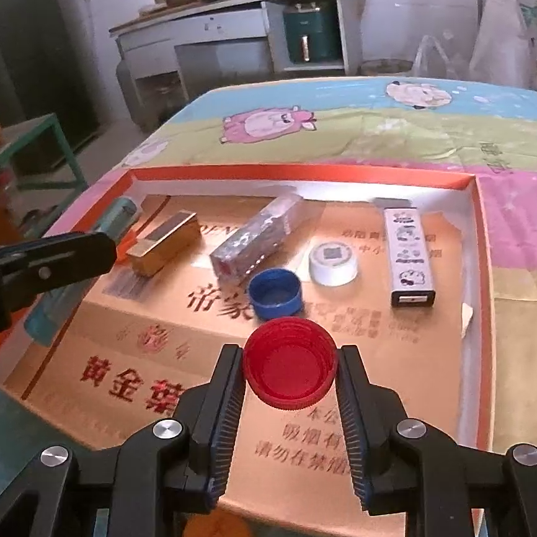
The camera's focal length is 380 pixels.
The distance from the camera to the red cap at pixel x=291, y=359 comes out to 11.9 cm.
The distance from the camera to the white cap at pixel x=332, y=261 comes out to 22.4 cm.
The distance from the camera to the blue cap at pixel x=274, y=289 comes out to 22.0 cm.
The width across the white cap at pixel x=332, y=261 works out to 2.8 cm.
